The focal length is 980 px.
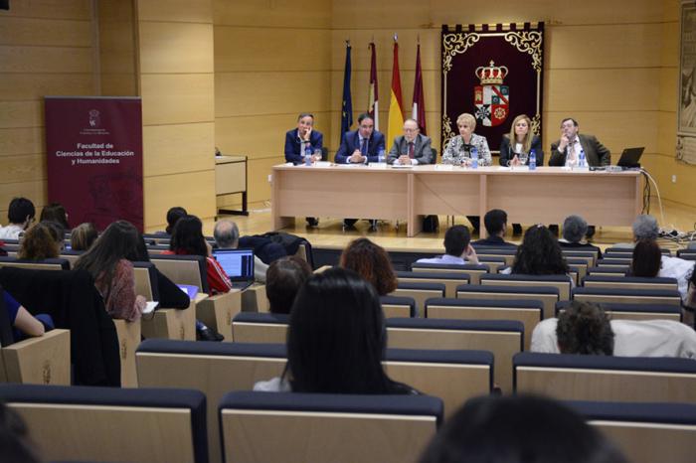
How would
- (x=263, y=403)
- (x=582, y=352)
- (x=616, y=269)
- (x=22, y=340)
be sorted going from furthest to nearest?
(x=616, y=269)
(x=22, y=340)
(x=582, y=352)
(x=263, y=403)

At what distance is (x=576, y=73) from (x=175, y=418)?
12093 mm

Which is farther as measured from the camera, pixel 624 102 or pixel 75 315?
pixel 624 102

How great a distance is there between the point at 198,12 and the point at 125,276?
713 cm

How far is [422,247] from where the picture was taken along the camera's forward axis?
966 cm

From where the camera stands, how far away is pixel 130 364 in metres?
4.91

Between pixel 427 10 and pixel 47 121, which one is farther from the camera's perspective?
pixel 427 10

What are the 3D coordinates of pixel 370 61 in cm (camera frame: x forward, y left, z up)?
(1392, -32, 242)

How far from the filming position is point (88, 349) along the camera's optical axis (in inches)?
169

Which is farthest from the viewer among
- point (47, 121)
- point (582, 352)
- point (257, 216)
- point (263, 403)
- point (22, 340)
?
point (257, 216)

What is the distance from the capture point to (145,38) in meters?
10.7

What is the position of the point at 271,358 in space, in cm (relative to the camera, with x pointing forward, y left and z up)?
(261, 20, -34)

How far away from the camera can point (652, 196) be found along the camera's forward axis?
13.4 meters

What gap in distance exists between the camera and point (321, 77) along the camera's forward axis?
14.0 meters

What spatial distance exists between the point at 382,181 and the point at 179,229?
4.64 m

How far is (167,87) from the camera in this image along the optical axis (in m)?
11.1

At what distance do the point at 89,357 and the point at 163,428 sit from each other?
2.41 meters

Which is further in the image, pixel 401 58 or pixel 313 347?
pixel 401 58

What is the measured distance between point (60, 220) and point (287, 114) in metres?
6.24

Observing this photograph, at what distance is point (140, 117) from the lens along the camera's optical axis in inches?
418

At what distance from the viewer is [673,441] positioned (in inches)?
72.2

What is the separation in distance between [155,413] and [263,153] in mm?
11409

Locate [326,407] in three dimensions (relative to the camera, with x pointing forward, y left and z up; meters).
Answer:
(1.87, 0.04, -0.34)
